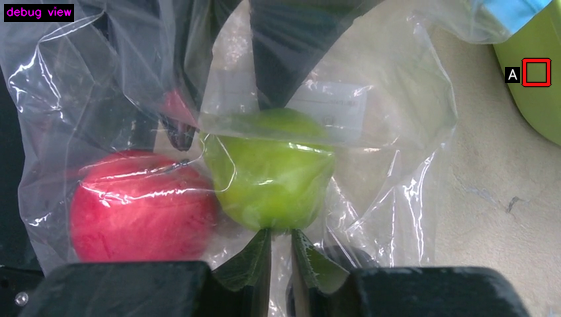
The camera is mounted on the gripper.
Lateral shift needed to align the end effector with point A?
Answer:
Right by 13.8 centimetres.
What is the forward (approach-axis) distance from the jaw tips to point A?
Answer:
About 6.0 centimetres.
